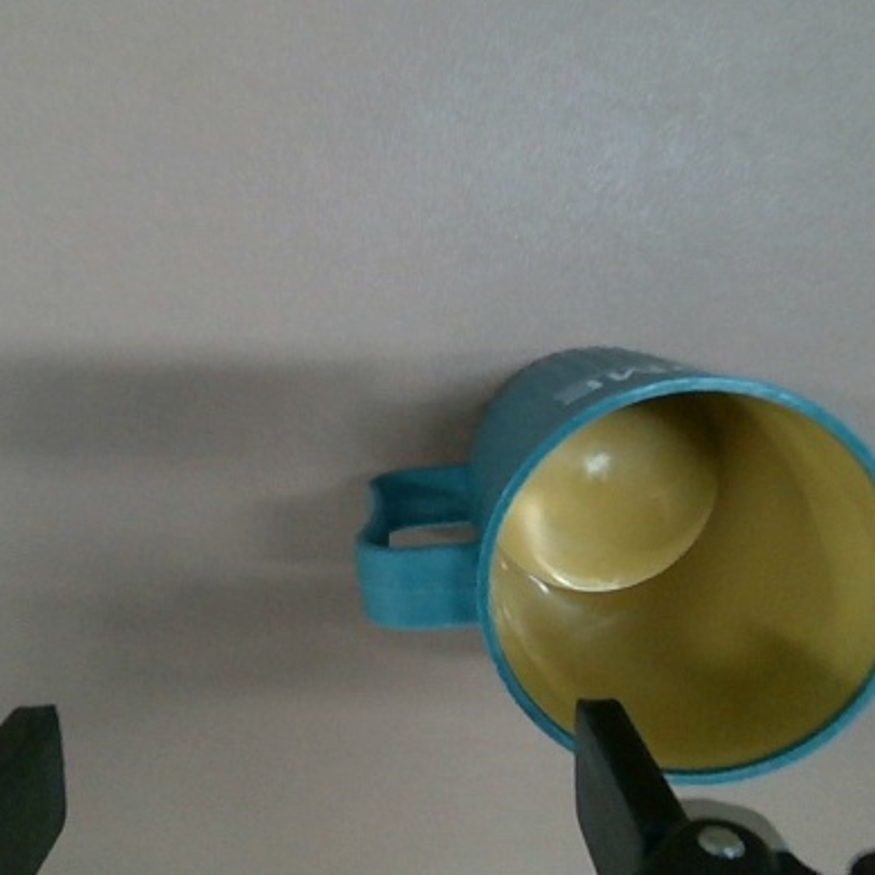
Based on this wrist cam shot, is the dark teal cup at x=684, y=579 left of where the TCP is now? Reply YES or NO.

NO

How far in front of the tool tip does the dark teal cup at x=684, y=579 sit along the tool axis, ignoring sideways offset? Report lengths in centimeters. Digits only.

8.2

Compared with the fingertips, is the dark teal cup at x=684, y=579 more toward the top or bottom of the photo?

top

